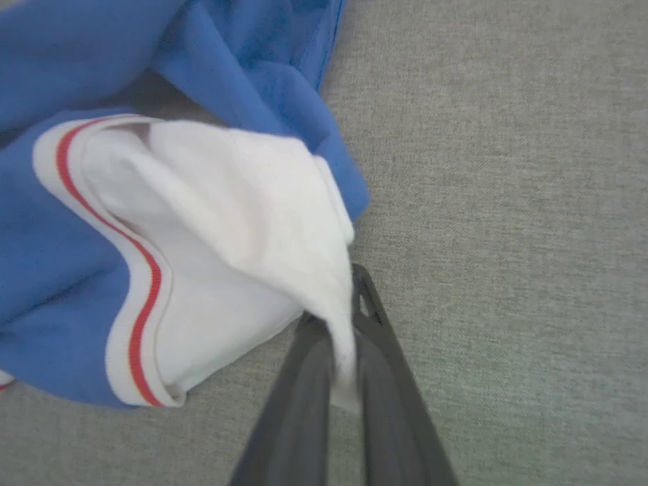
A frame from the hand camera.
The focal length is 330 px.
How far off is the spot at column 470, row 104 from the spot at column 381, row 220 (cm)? ~5.7 cm
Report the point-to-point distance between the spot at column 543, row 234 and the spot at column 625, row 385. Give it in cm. ~5.4 cm
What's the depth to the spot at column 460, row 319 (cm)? ~11.3 cm
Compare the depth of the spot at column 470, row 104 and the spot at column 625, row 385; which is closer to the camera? the spot at column 625, row 385
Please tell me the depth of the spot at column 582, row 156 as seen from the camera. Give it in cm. ~11.6 cm
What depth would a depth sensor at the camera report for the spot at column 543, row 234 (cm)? ~11.3 cm
